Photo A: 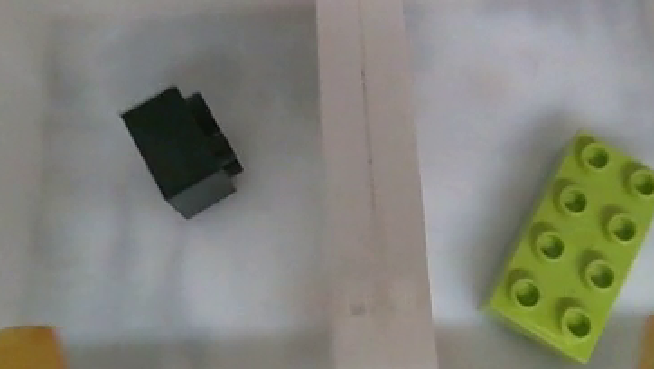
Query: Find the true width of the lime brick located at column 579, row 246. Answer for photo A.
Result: It's about 33 mm across.
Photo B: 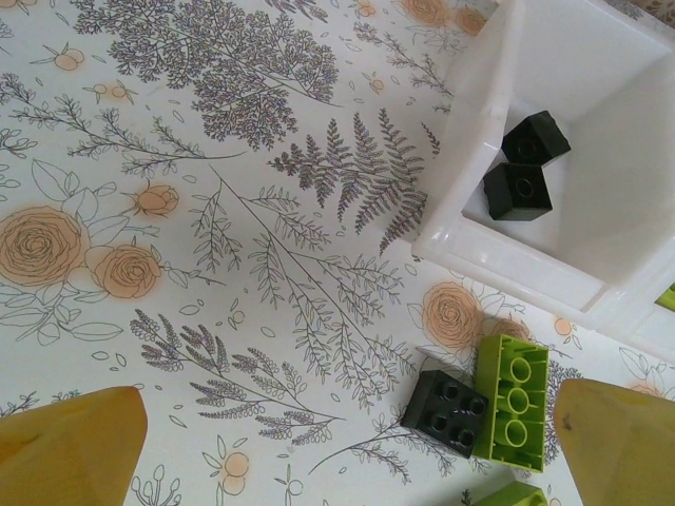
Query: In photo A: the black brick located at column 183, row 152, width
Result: Just about 25 mm.
